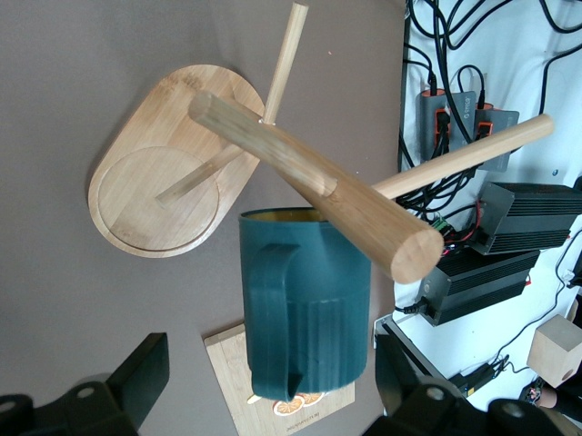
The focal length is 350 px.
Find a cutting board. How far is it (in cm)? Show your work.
Position in the image: (160, 144)
Edges: (120, 248), (240, 77)
Span in the image = √((240 - 120)² + (248 - 77)²) = 209 px
Actual span ≈ 22.0 cm
Distance = focal length · actual span / span in the image = 350 · 22.0 / 209 = 36.8 cm
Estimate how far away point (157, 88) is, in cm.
32.0
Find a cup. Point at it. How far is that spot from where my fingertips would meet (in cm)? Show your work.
Where the fingertips would meet: at (271, 355), depth ≈ 16.4 cm
Cup: at (306, 276), depth ≈ 17.4 cm
Ahead = object depth - fingertip depth = 17.4 - 16.4 = 1.0 cm
Right of the fingertips ≈ 1.6 cm
Down from the fingertips ≈ -3.5 cm
Straight-line distance = √(ahead² + right² + down²) = √(1.0² + 1.6² + (-3.5)²) = 4.0 cm
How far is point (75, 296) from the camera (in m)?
0.388
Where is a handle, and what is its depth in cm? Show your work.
Position in the image: (267, 320)
Edges: (271, 244), (273, 399)
Span in the image = √((273 - 271)² + (399 - 244)²) = 155 px
Actual span ≈ 7.7 cm
Distance = focal length · actual span / span in the image = 350 · 7.7 / 155 = 17.4 cm
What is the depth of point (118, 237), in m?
0.374
